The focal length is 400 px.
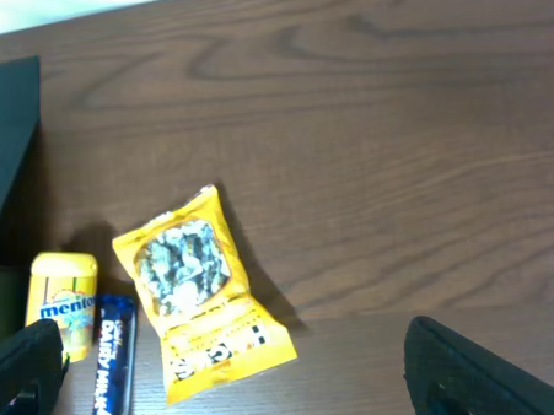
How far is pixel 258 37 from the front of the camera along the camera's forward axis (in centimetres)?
40.9

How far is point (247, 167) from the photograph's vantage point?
38.6cm

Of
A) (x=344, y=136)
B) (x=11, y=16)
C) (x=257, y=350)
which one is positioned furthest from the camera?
(x=11, y=16)

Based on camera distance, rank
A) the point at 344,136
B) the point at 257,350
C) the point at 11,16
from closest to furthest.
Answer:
the point at 257,350, the point at 344,136, the point at 11,16

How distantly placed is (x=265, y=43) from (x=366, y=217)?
0.203 meters

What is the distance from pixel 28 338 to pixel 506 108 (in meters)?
0.414

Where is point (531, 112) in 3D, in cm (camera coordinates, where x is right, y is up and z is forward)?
(22.3, 8.4, 38.0)

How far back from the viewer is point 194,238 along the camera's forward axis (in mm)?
349

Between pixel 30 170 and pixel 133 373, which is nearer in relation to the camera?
pixel 133 373

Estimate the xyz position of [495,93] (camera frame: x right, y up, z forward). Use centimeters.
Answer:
(19.6, 10.3, 38.5)

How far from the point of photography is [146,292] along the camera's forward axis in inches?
13.46

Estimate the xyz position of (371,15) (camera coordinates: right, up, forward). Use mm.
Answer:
(92, 191, 406)

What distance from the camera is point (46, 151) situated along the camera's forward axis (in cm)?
40.2

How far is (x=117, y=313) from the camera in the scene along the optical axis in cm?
34.4

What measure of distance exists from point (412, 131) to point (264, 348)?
9.24 inches

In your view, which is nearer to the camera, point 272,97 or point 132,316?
point 132,316

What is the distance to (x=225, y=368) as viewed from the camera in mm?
329

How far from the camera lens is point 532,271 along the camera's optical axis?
1.174ft

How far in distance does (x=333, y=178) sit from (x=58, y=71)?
32.4 centimetres

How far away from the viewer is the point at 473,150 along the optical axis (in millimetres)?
377

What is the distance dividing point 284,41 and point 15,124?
0.304 meters

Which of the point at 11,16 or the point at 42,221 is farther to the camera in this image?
the point at 11,16

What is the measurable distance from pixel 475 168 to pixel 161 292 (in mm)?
298
